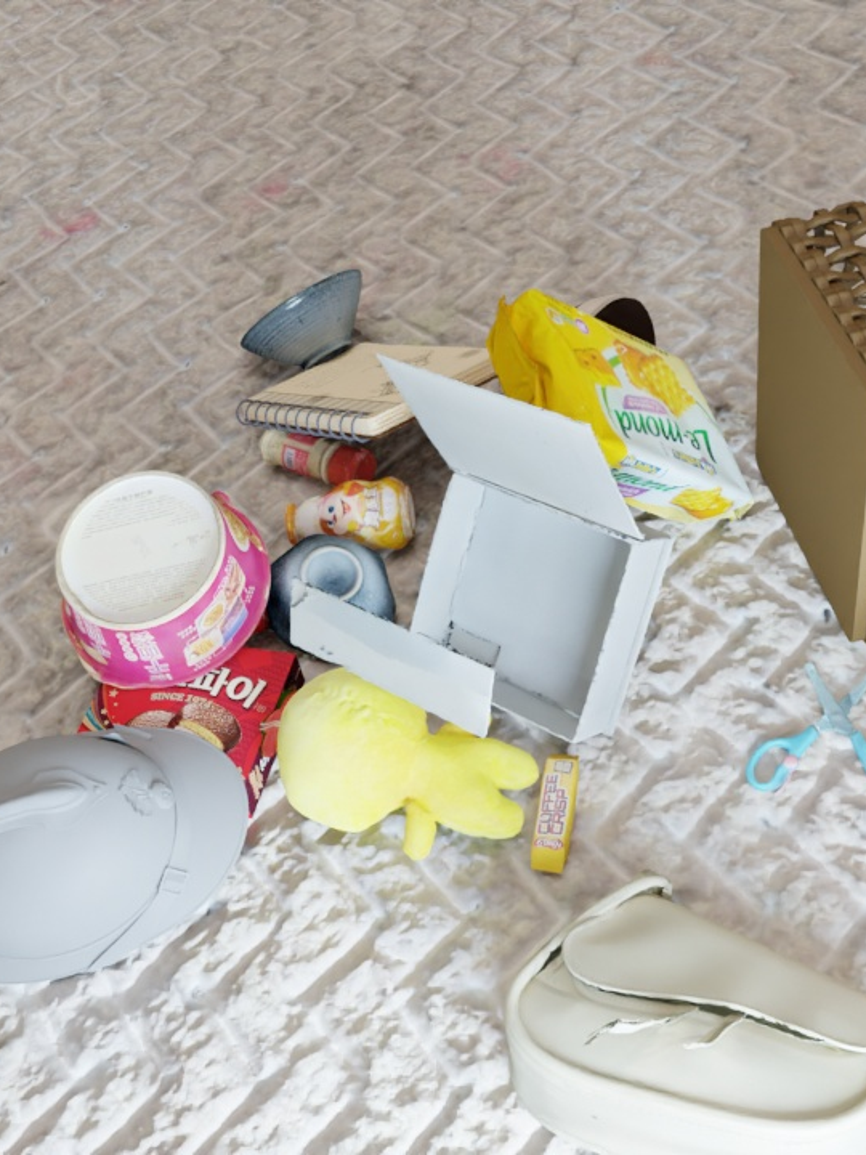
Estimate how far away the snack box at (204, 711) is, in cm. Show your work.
Opposite edges: (96, 686), (274, 764)
True size ≈ 15.3 cm
Size in pixels = √((274 − 96)² + (764 − 686)²) = 194 px
Focal length ≈ 1470 px
Depth = focal length × true size ÷ size in pixels = 1470 × 15.3 ÷ 194 = 115.9 cm
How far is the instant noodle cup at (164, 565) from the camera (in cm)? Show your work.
Opposite edges: (162, 471), (162, 686)
True size ≈ 17.2 cm
Size in pixels = 686 − 471 = 215 px
Depth = focal length × true size ÷ size in pixels = 1470 × 17.2 ÷ 215 = 117.6 cm
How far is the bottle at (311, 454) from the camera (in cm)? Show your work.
Opposite edges: (259, 448), (375, 471)
True size ≈ 10.7 cm
Size in pixels = √((375 − 259)² + (471 − 448)²) = 118 px
Depth = focal length × true size ÷ size in pixels = 1470 × 10.7 ÷ 118 = 133.3 cm
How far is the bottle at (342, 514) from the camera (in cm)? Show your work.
Opposite edges: (284, 515), (416, 515)
True size ≈ 11.3 cm
Size in pixels = 416 − 284 = 132 px
Depth = focal length × true size ÷ size in pixels = 1470 × 11.3 ÷ 132 = 125.8 cm
